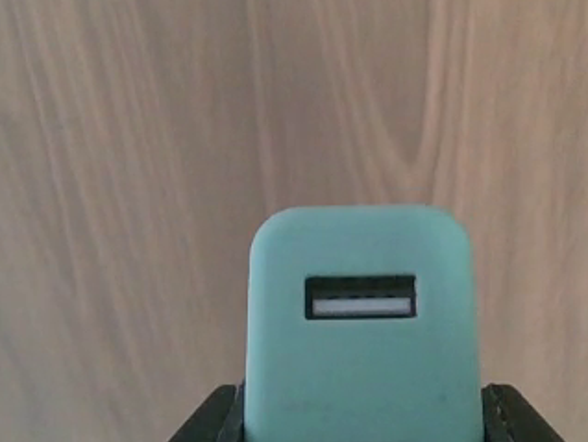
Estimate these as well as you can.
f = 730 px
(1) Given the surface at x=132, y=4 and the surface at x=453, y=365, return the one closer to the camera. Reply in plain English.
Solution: The nearer one is the surface at x=453, y=365.
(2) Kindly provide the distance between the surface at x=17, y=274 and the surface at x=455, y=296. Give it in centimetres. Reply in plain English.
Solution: Somewhere around 29.4 cm.
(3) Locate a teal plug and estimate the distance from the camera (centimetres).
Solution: x=365, y=398, 8.4 cm
